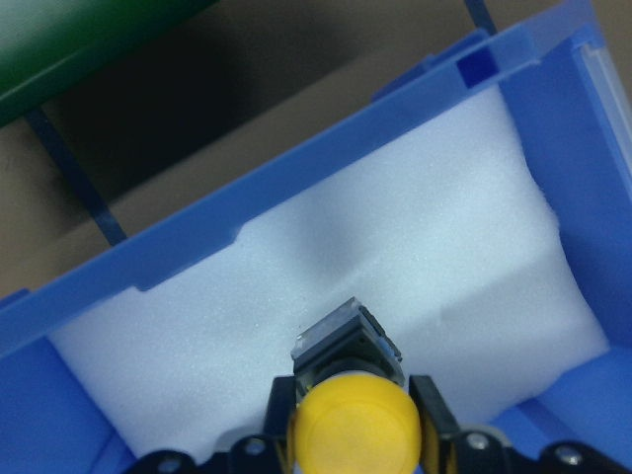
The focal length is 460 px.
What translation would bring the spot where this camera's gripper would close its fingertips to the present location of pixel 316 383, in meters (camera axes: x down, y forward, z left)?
(-0.002, 0.013, 0.012)

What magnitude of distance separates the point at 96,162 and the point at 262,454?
0.20 metres

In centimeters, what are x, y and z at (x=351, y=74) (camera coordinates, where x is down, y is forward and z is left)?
(-9.0, 25.5, -1.8)

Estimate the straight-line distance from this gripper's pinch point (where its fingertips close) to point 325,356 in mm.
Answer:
26

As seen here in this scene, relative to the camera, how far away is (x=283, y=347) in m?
0.24

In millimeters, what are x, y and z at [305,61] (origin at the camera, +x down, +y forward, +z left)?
(-96, 252, 7)

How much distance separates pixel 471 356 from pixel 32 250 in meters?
0.25

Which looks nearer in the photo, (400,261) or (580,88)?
(580,88)

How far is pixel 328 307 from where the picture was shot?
0.24m

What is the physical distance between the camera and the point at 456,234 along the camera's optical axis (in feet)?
0.81

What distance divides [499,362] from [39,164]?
275 millimetres

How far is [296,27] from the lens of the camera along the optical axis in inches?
9.78

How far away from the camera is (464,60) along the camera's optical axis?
0.12 meters

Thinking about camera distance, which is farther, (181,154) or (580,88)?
(181,154)

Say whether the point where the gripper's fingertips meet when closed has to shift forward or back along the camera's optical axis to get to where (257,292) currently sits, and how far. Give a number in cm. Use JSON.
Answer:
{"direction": "forward", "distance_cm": 7.8}

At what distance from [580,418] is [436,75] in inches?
8.18

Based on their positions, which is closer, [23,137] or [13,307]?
[13,307]

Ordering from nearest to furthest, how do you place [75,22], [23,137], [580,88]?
[75,22] < [580,88] < [23,137]

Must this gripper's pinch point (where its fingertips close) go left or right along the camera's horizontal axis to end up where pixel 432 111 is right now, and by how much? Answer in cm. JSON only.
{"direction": "right", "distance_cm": 1.9}

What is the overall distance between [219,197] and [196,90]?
14.8 cm

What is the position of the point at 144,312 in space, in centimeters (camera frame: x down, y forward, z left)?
(3.8, 23.3, 8.8)

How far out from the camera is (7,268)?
251mm

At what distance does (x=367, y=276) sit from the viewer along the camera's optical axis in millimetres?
244

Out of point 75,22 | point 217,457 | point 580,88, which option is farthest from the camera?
point 580,88

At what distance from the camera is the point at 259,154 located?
256 mm

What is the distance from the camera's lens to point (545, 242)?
252mm

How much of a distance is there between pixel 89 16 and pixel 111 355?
0.16 meters
